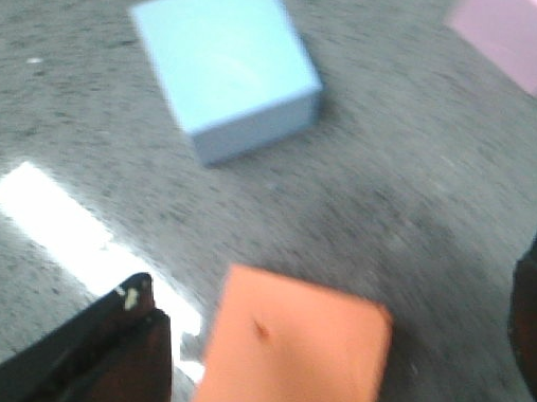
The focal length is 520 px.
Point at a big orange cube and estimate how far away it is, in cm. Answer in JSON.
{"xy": [294, 358], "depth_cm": 19.3}
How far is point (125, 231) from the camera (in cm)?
25.3
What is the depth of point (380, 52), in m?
0.293
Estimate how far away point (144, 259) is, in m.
0.251
